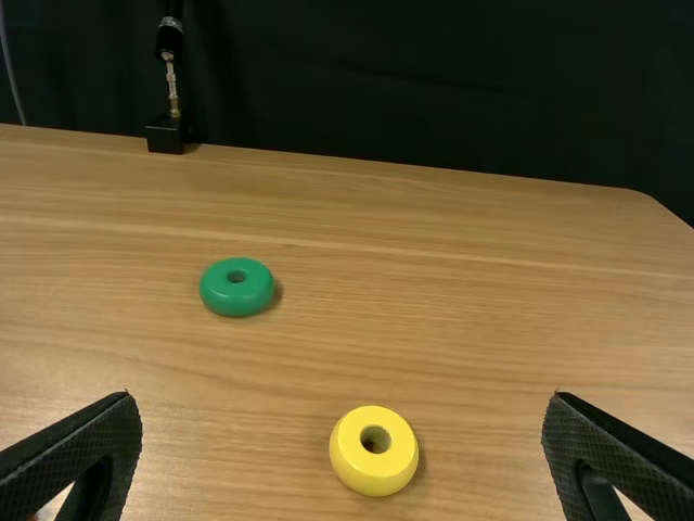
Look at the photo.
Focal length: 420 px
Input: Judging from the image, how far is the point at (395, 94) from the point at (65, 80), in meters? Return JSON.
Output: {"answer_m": 0.531}
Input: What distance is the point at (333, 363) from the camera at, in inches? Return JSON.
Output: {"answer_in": 11.6}
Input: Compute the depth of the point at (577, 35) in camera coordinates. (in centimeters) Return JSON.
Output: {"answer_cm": 59.5}
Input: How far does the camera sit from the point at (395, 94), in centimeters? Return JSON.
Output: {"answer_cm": 66.1}
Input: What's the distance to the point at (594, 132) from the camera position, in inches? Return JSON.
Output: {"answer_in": 26.2}
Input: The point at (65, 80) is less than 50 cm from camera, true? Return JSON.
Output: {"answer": false}
